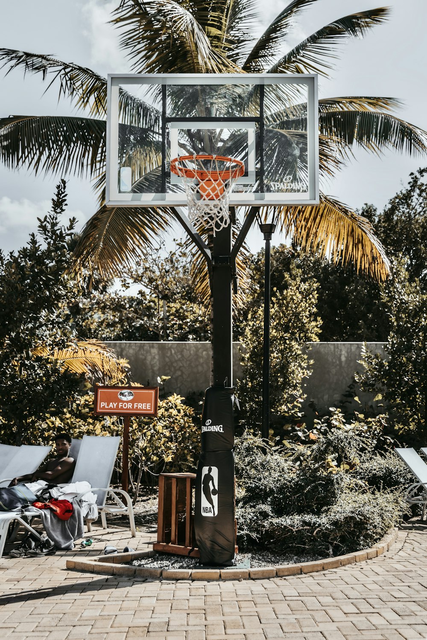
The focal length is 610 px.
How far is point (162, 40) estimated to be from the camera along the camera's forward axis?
9133 millimetres

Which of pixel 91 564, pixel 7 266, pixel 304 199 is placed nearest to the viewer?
pixel 91 564

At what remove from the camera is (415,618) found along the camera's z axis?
4.34 meters

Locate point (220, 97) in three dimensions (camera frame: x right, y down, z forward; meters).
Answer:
(0.08, -2.60, 7.07)

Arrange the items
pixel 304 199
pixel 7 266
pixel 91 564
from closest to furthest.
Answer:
pixel 91 564 → pixel 304 199 → pixel 7 266

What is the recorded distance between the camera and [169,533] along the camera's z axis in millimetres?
6406

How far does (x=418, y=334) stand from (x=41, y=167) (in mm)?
6989

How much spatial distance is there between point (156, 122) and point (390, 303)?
5810 millimetres

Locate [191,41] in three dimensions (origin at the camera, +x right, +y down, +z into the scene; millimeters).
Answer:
(-319, -3965, 8617)

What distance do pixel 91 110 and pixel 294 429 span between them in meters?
7.58

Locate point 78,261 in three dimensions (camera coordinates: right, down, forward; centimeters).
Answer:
(-241, -105, 1084)

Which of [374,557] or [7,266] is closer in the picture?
[374,557]

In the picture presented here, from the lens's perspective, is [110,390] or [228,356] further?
[110,390]

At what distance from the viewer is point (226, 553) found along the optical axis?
5.78 m

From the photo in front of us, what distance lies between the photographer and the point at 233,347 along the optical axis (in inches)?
565

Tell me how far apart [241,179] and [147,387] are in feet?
11.4

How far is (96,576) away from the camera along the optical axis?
5613 mm

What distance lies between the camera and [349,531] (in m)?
6.37

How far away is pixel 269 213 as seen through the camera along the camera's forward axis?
34.7 ft

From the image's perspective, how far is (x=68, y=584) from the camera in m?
5.29

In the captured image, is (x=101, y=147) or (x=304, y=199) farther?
(x=101, y=147)

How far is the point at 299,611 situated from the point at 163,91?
18.6 feet

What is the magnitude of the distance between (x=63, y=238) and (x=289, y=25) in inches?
208
